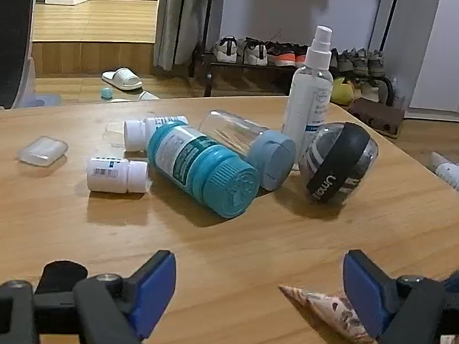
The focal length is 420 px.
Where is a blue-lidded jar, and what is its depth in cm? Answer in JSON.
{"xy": [205, 167], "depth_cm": 30.4}
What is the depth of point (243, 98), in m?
0.554
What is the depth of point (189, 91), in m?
1.956
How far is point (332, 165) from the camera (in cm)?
32.2
